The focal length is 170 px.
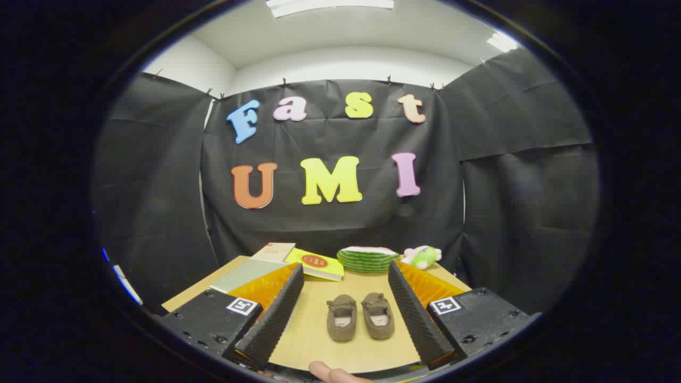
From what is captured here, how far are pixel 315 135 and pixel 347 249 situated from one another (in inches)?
31.65

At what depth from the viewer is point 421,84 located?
1.006m

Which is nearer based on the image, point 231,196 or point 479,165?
point 479,165

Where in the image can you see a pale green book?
(246, 273)

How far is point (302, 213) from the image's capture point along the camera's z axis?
1.019 metres

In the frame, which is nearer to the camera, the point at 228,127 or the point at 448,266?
the point at 448,266

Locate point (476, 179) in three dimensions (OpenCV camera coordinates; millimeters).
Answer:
(784, -98, 794)

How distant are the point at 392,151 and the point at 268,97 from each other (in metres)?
1.086

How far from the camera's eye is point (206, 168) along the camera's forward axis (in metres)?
0.959

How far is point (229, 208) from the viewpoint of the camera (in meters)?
0.995

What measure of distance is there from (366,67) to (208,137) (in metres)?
1.478

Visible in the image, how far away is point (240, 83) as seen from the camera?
111.6 cm

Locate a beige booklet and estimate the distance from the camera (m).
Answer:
(274,251), 0.788 m

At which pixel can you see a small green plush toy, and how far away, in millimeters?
[423,256], 634 millimeters

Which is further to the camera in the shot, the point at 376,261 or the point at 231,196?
the point at 231,196

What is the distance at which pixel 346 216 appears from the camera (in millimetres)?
1011

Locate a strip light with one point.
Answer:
[329,2]

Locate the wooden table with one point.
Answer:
(314, 330)

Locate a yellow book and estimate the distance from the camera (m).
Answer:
(316, 264), 0.741 m

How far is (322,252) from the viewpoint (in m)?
0.989

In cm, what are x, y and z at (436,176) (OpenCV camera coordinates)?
(56.7, -12.1, 95.7)

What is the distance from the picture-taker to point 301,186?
103.0 centimetres

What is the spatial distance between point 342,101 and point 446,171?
2.874 feet
